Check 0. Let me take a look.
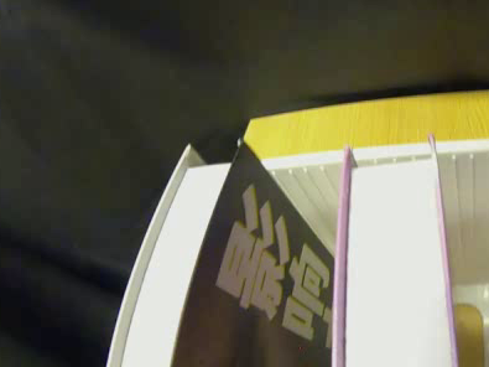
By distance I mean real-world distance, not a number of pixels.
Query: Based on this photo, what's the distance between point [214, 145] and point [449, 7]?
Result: 33.7 cm.
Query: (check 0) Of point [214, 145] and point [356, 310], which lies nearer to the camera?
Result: Point [356, 310].
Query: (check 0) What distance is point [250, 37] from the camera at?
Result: 37.1 cm.
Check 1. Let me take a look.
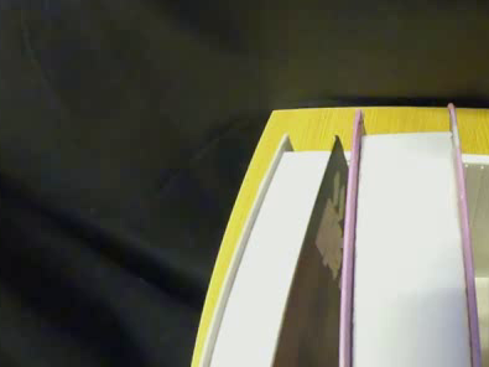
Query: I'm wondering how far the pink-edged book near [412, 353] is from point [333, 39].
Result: 36.5 cm.
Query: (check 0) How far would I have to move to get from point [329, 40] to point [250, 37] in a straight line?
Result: 7.7 cm.
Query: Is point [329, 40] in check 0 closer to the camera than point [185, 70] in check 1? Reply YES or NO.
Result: YES.
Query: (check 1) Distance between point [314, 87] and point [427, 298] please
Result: 39.6 cm.
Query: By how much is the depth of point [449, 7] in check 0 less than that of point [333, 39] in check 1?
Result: 9.7 cm.
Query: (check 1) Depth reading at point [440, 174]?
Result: 11.7 cm.
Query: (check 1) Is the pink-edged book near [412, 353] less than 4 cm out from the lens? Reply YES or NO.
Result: NO.
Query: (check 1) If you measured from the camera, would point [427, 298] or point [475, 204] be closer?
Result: Point [427, 298].
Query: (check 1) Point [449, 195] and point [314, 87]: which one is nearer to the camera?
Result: Point [449, 195].
